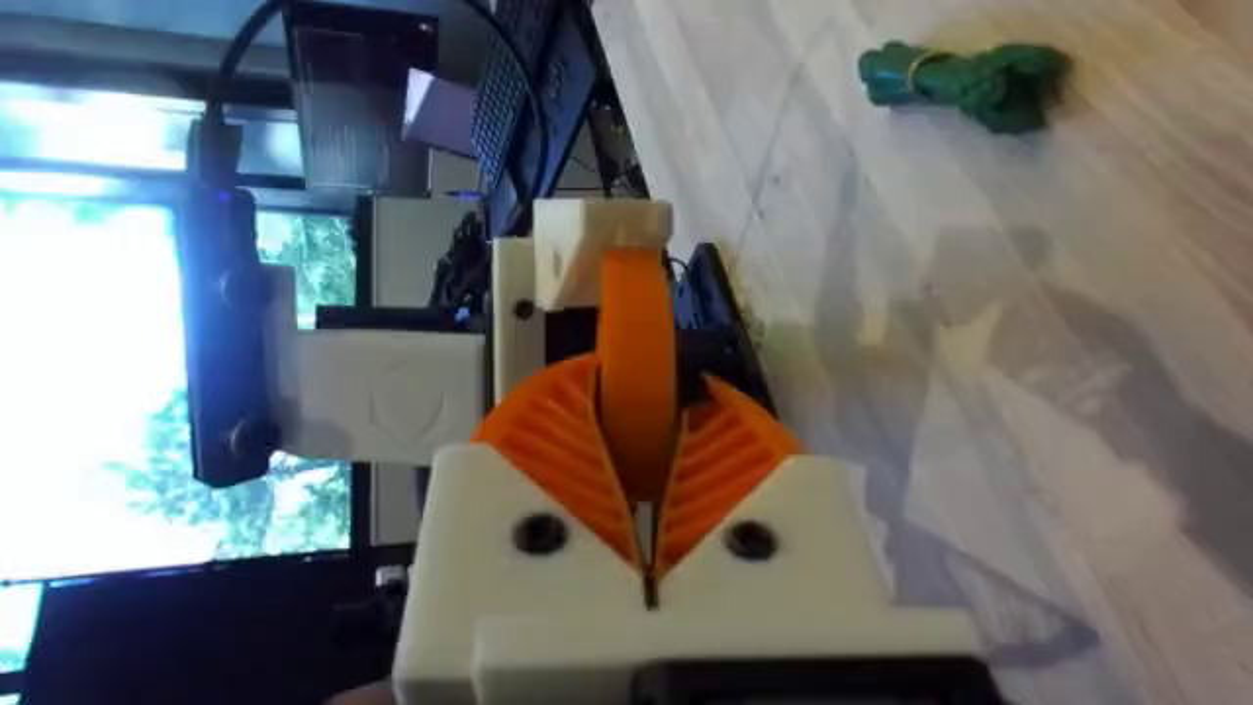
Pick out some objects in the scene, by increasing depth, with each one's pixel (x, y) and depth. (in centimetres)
- green bundled cloth: [1007, 89]; 26.3 cm
- black computer monitor: [351, 67]; 185.3 cm

